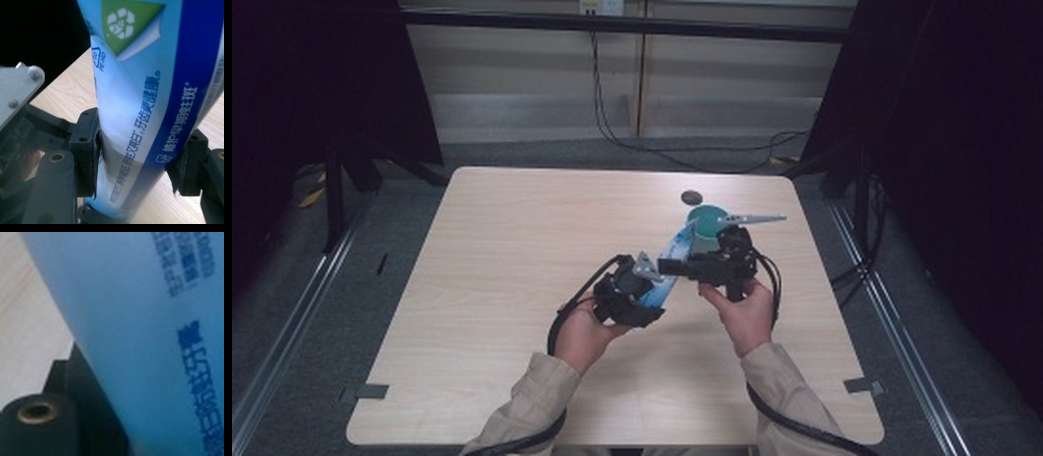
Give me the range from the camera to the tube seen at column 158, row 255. Roughly 6 centimeters from the viewpoint.
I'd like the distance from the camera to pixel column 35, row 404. Roughly 8 centimeters.
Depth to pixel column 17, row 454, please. 7 centimeters, roughly.
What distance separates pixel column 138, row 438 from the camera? Looks like 8 centimeters.
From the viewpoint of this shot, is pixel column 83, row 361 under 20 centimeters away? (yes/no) Yes
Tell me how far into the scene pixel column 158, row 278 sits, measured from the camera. Maybe 6 centimeters.
